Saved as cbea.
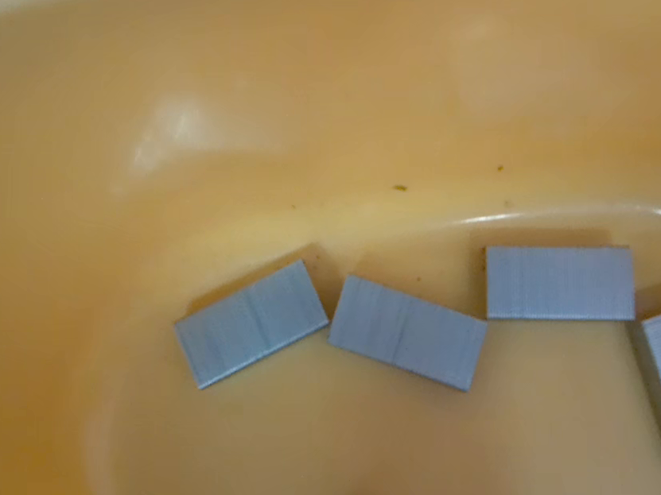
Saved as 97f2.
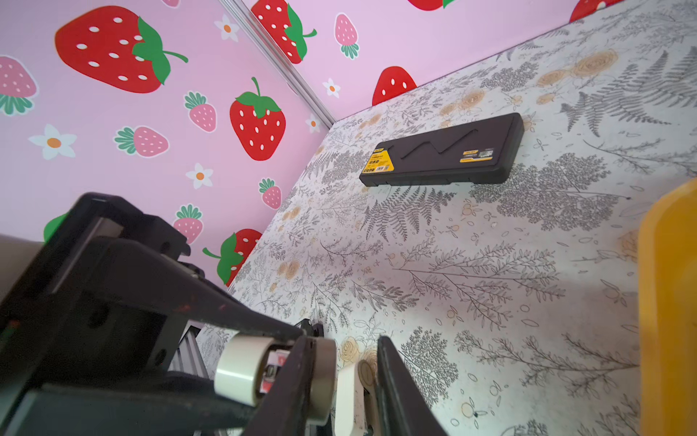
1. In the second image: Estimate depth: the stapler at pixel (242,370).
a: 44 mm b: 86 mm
b
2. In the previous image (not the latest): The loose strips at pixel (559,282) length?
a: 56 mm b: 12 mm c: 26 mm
c
